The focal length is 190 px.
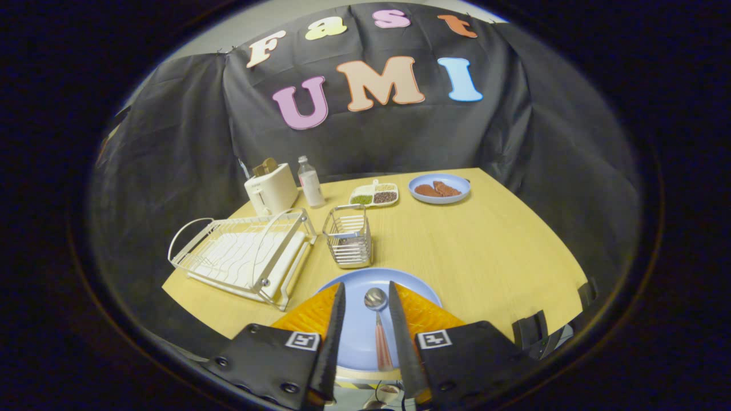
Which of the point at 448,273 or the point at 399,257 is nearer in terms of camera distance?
the point at 448,273

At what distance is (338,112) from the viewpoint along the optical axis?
760 millimetres

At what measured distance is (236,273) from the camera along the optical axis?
13.68 inches

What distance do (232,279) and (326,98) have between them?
91.1 cm

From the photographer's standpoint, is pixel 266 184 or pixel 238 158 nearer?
pixel 266 184

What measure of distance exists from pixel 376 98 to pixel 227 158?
0.939 meters

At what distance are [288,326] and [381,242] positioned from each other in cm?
36.8

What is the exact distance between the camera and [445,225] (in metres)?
0.437

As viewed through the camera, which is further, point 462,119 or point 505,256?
point 462,119

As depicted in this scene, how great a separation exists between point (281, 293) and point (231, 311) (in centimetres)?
17.0

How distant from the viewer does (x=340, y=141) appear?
843 mm

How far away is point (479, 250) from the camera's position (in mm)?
342

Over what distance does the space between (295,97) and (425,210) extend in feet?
2.883

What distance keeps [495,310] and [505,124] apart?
0.906 meters

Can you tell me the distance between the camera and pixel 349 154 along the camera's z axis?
87.8cm

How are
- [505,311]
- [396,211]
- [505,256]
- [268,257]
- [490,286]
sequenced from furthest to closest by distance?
[396,211]
[268,257]
[505,256]
[490,286]
[505,311]

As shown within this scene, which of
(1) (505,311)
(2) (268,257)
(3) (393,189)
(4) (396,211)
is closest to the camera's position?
(1) (505,311)

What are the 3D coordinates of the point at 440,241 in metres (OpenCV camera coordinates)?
(0.160, 0.074, 0.395)

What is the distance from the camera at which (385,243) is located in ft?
1.410

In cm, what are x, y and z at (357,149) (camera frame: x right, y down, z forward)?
(-5.4, -35.3, 85.6)

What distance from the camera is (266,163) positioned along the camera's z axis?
595 millimetres

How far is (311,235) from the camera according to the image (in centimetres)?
48.7

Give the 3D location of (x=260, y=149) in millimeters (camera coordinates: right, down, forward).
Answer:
(-633, -427, 904)
